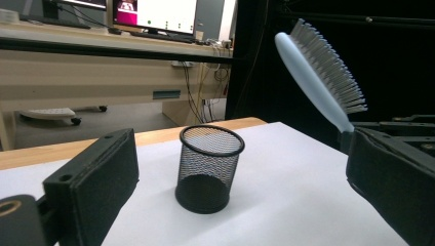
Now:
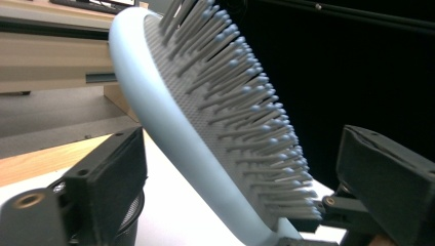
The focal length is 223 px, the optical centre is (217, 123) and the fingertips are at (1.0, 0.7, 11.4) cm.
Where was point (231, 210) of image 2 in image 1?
[326, 100]
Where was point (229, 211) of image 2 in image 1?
[325, 100]
